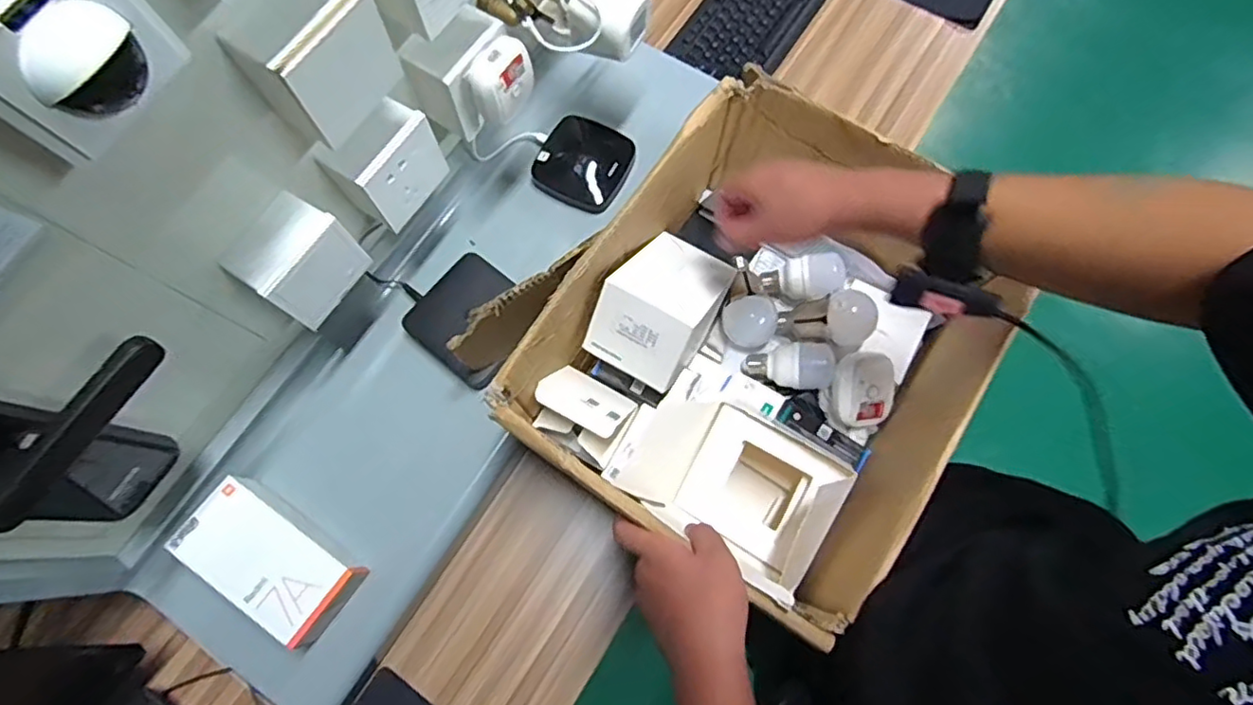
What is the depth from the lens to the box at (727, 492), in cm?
59.0
